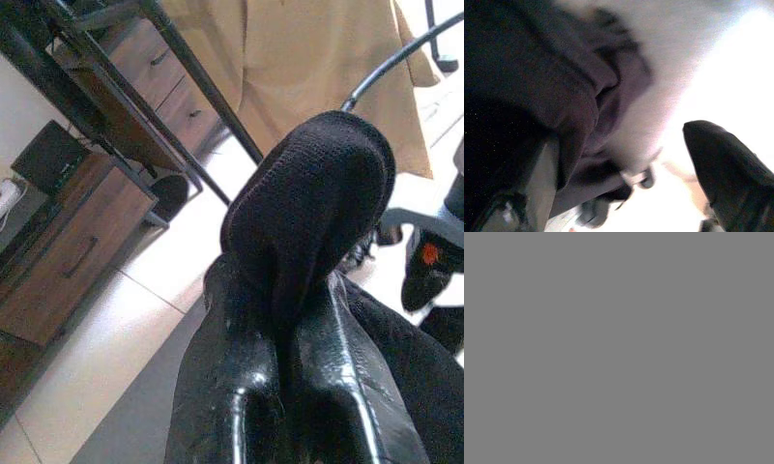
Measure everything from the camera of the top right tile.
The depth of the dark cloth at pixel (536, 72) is 8.1 centimetres.
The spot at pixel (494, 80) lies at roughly 7.8 centimetres from the camera.
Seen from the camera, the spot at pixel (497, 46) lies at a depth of 7.6 centimetres.
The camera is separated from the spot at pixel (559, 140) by 8.9 centimetres.
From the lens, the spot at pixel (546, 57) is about 8.2 centimetres away.
